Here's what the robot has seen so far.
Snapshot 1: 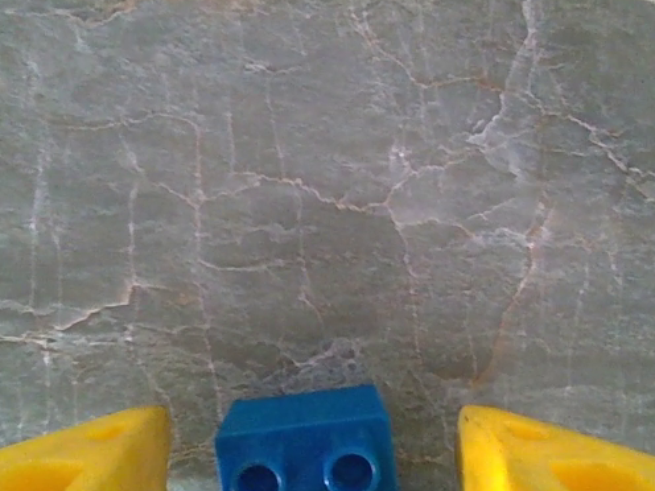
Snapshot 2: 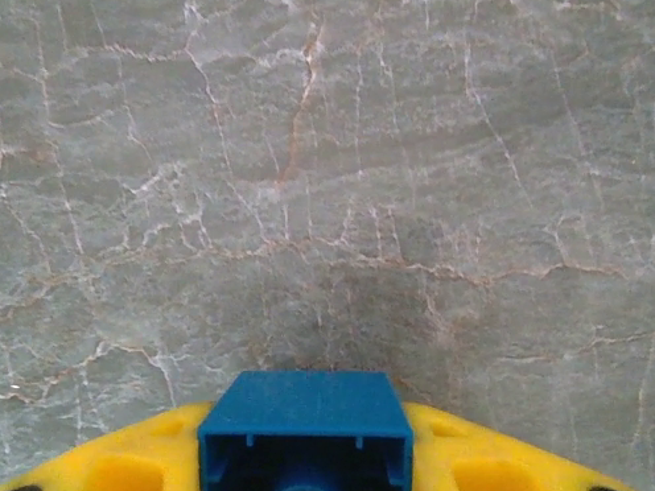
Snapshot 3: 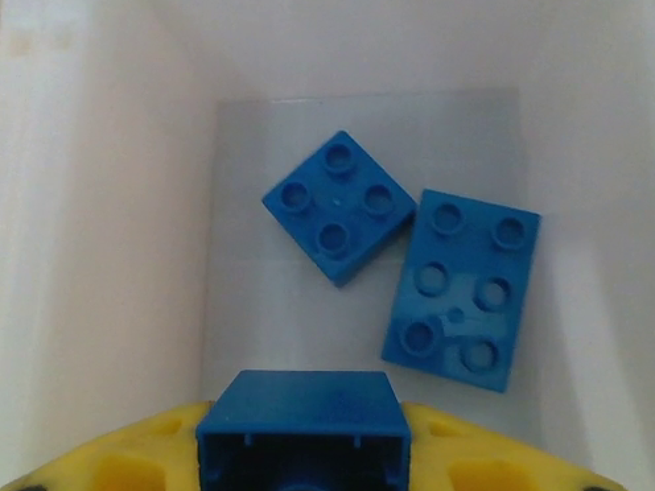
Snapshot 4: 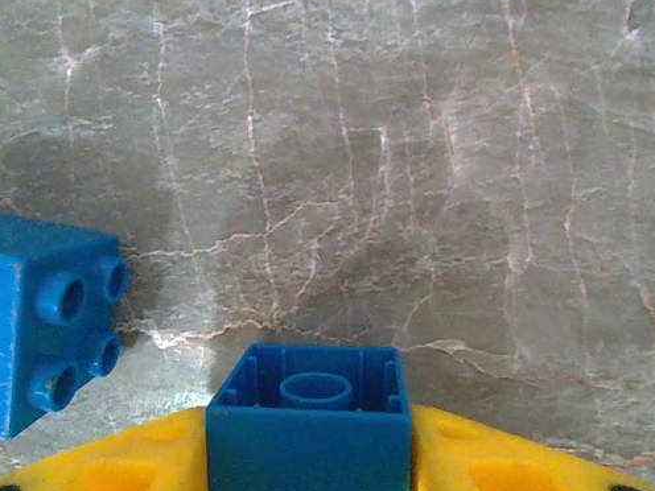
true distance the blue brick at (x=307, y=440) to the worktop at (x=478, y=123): 6.5 centimetres
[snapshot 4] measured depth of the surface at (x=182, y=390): 11.3 centimetres
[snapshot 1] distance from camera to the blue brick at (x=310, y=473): 9.0 centimetres
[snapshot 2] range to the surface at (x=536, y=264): 12.2 centimetres
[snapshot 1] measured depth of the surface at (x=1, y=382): 11.0 centimetres
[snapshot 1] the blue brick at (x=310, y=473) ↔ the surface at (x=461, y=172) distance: 6.7 centimetres
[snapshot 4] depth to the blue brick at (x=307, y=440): 7.9 centimetres
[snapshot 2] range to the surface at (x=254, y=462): 8.2 centimetres
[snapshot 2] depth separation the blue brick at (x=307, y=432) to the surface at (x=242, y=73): 5.6 centimetres
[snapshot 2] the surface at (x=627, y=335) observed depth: 11.9 centimetres
